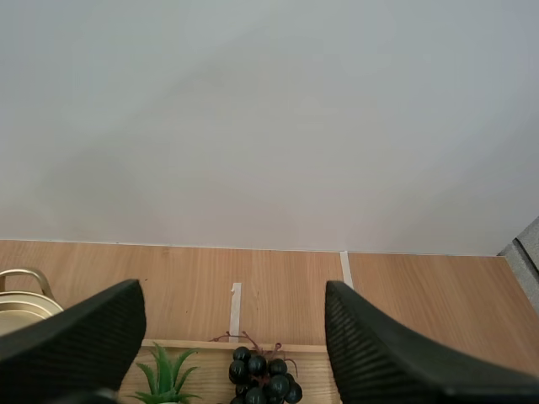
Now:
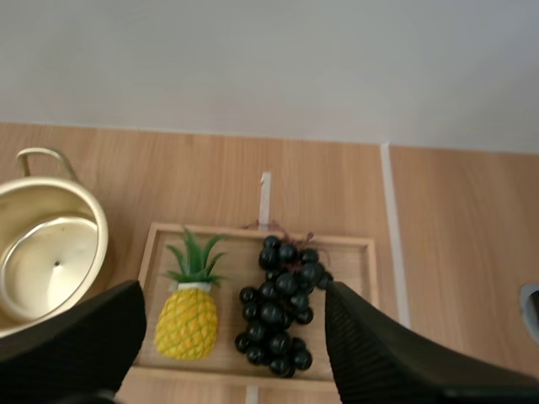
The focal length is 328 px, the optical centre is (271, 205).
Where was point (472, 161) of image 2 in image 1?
[422, 264]
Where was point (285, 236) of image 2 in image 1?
[255, 346]
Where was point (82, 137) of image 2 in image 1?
[61, 252]
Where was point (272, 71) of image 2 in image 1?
[240, 197]
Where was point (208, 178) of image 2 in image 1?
[181, 290]
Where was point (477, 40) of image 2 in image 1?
[402, 174]
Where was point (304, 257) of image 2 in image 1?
[272, 369]
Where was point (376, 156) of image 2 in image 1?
[337, 263]
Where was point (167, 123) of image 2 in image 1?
[144, 238]
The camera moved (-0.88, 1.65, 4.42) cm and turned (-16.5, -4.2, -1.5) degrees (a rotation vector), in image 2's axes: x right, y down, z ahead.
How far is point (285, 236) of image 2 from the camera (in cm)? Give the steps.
Same point in image 1: (255, 346)
Lens distortion: small
Without the rotation = (255, 346) rotated by (16.5, 4.2, 1.5) degrees = (277, 244)
Parallax in x = 277 - 285 = -8 px, too small to triangulate
Depth ≈ 38.1 cm
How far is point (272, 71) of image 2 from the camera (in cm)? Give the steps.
Same point in image 1: (240, 197)
Lens distortion: small
Without the rotation = (240, 197) rotated by (16.5, 4.2, 1.5) degrees = (265, 99)
Parallax in y = 99 - 71 = 28 px
Pixels from centre = 99 - 205 = -106 px
Depth = (focal length * move down - pixels from centre * move ahead) / parallax = (328 * 1.65 - (-106) * 4.42) / 28 = (541.2 - (-468.52)) / 28 = 1009.72 / 28 = 36.1 cm
